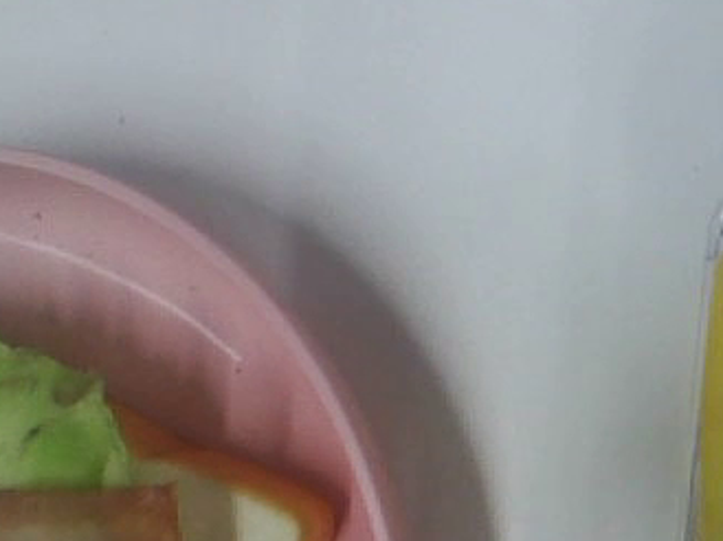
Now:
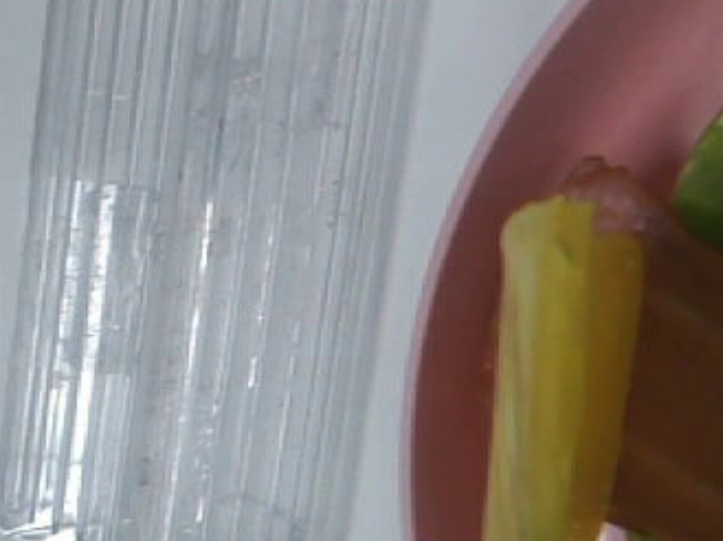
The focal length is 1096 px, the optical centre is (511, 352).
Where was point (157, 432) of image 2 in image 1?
out of view
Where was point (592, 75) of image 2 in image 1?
out of view
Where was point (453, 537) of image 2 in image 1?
out of view
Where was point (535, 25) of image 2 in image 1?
out of view
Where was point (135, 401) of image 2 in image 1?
out of view
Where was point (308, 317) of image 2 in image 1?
out of view
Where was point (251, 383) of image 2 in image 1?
out of view
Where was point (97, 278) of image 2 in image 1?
out of view
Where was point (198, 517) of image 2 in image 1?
out of view
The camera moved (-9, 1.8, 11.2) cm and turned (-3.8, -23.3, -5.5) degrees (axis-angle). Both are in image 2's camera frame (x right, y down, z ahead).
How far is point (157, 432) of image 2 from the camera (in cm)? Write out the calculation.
Match in image 1: out of view, so can't triangulate
Depth ≈ 22.0 cm
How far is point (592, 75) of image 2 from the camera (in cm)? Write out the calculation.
Match in image 1: out of view, so can't triangulate
Depth ≈ 19.1 cm
